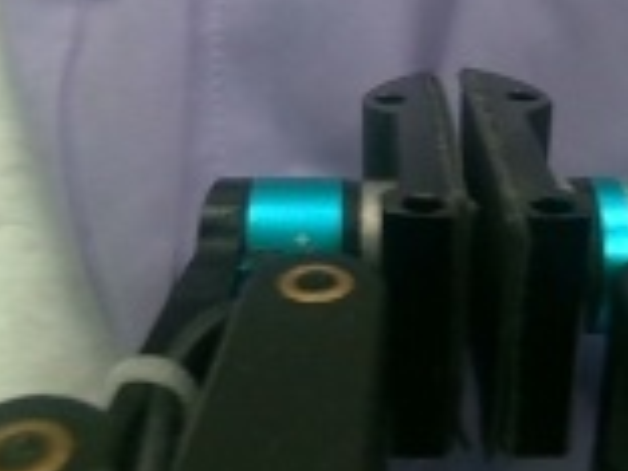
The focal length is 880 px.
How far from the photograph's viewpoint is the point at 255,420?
60 millimetres

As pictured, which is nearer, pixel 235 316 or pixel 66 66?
pixel 235 316

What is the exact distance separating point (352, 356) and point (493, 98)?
44 millimetres

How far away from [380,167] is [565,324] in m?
0.029

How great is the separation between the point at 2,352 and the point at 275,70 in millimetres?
52

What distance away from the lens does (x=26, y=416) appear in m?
0.064

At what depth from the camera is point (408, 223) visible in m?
0.080

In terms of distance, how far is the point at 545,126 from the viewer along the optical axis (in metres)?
0.097

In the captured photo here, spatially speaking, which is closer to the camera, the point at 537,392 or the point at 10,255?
the point at 537,392

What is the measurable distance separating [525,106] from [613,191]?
16 millimetres

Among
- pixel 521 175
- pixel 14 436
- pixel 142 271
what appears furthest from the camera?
pixel 142 271

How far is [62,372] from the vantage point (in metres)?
0.117

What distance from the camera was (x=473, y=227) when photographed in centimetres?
8.9

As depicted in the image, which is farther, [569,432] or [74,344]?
[74,344]

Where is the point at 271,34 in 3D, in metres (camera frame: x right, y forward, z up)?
(-0.006, 0.127, 0.030)

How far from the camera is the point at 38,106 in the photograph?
125 mm

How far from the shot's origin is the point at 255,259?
0.284 feet

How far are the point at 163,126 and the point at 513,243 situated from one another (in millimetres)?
54

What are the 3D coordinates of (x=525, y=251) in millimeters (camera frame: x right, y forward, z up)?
(19, 78, -1)

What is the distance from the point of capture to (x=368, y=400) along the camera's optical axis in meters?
0.062

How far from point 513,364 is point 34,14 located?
0.288ft

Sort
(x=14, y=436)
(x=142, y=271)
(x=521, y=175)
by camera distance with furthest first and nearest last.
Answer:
(x=142, y=271), (x=521, y=175), (x=14, y=436)

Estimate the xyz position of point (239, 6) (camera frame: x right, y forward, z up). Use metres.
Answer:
(-0.011, 0.129, 0.034)
